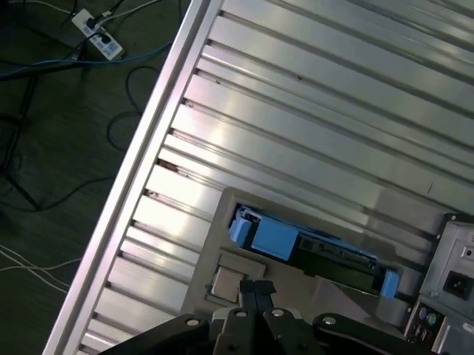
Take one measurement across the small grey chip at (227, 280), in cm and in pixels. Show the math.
Real size ≈ 3.3 cm
Endpoints: (222, 298), (232, 269)
Size in the image = √((232 - 222)² + (298 - 269)²) = 31 px
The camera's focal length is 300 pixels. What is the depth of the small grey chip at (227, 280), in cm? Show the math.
Distance from the camera = focal length × real size / size in the image = 300 × 3.3 / 31 = 31.9 cm
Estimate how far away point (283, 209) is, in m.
0.350
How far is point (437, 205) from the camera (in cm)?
35.7
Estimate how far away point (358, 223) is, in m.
0.355
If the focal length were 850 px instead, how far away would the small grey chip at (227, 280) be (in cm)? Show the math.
Distance from the camera = focal length × real size / size in the image = 850 × 3.3 / 31 = 90.5 cm
